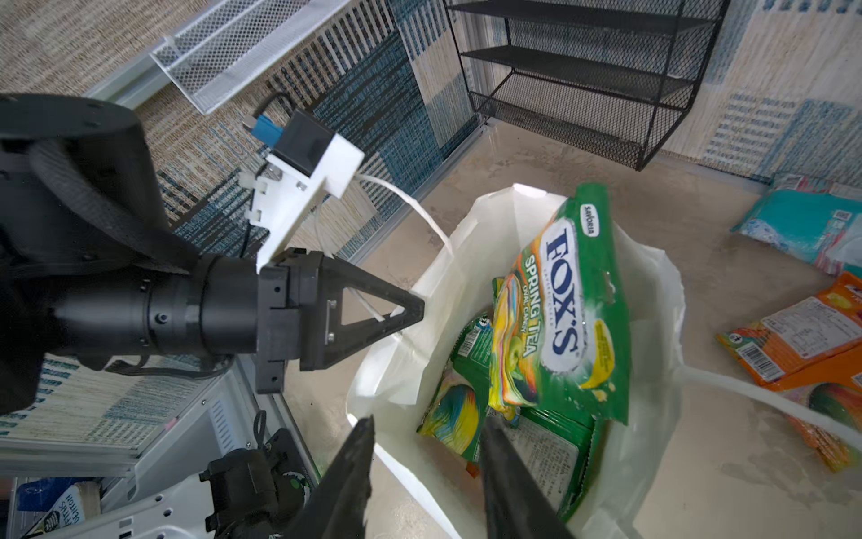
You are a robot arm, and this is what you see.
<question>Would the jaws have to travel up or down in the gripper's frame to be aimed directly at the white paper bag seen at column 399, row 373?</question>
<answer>Down.</answer>
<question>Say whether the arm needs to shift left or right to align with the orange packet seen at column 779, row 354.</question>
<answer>Right.</answer>
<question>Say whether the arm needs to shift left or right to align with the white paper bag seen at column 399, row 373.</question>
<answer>Left.</answer>
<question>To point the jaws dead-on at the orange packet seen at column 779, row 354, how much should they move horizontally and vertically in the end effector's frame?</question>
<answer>Right 37.9cm, down 13.6cm.</answer>
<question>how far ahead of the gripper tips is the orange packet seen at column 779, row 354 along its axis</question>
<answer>About 19.2cm.</answer>
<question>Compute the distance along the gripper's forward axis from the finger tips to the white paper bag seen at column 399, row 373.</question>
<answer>About 10.5cm.</answer>
